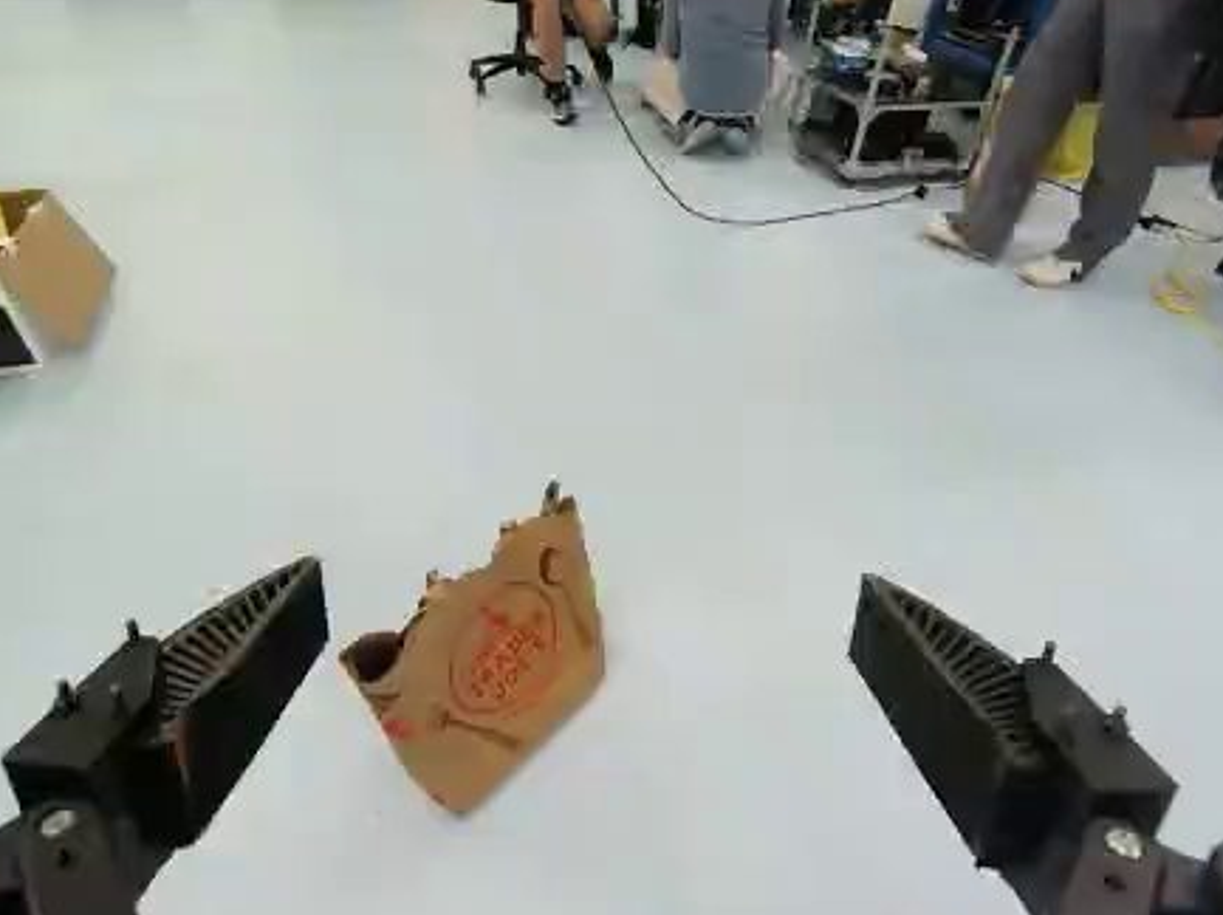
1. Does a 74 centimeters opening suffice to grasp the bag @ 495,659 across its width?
yes
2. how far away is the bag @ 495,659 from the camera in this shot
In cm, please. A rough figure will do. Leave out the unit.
87
